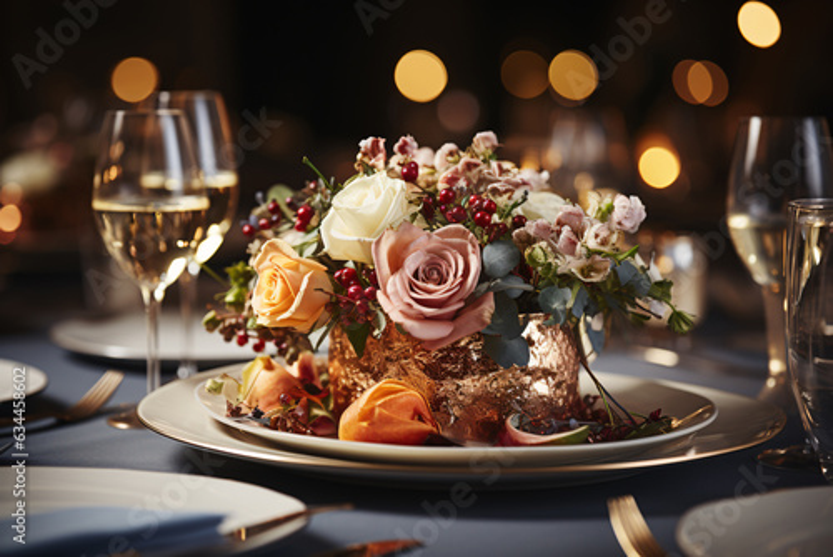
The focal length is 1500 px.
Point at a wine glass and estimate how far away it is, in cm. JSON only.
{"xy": [149, 210], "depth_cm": 84.6}
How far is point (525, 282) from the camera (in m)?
0.732
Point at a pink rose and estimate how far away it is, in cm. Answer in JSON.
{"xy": [432, 282], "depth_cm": 69.9}
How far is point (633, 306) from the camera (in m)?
0.745
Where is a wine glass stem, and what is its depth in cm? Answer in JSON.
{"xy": [187, 317], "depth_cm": 95.0}
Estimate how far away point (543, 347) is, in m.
0.733
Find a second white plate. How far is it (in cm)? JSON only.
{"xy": [520, 456], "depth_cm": 66.0}
